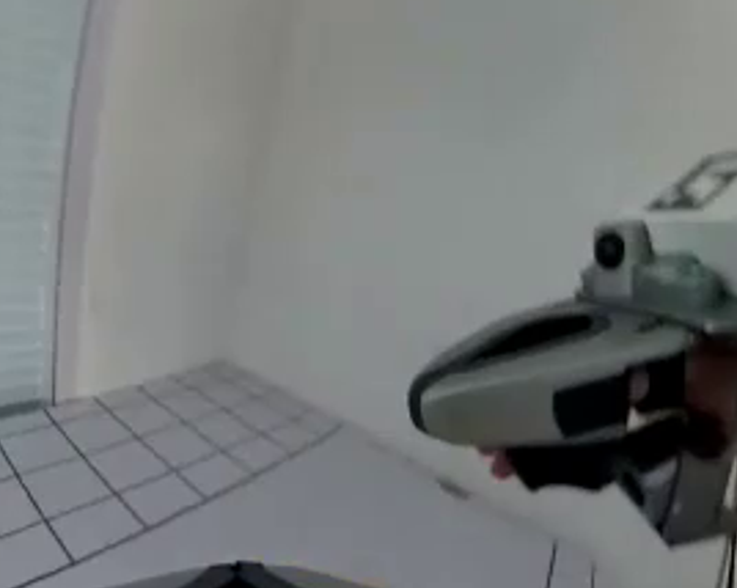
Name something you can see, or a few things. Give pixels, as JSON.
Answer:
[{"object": "thin dark cable", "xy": [727, 581]}, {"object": "small round knob", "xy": [614, 251]}]

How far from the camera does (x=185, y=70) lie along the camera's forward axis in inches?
17.49

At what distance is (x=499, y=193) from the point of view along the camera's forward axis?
0.494 m

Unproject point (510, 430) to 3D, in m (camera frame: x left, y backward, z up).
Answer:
(-0.049, -0.138, -0.043)

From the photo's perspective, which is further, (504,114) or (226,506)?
(504,114)

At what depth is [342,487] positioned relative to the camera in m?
0.411

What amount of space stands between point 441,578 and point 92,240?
48.5cm

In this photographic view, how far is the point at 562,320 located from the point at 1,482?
413mm

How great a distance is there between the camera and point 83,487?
26.7 cm

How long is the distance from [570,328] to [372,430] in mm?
395

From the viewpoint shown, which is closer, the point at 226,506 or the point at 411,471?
the point at 226,506

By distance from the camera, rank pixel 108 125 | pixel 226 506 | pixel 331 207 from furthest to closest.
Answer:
pixel 331 207 → pixel 108 125 → pixel 226 506

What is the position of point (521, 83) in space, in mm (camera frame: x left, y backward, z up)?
(-182, -481, 239)

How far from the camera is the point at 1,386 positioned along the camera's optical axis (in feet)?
1.029

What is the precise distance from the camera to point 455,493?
1.542ft

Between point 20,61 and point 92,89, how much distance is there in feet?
0.256

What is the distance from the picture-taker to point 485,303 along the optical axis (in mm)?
499

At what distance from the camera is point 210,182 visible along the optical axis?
51.9 centimetres
